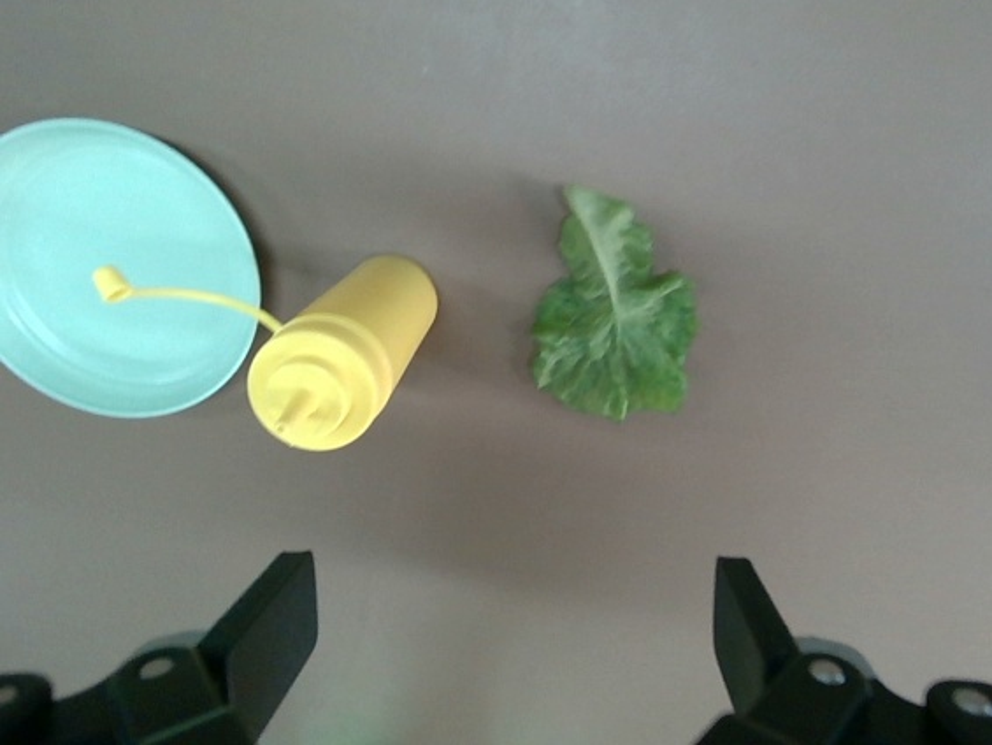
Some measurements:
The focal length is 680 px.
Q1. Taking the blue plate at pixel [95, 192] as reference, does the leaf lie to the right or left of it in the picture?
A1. right

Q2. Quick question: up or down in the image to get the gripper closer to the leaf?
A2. up

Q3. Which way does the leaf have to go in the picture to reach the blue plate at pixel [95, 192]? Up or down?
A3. up

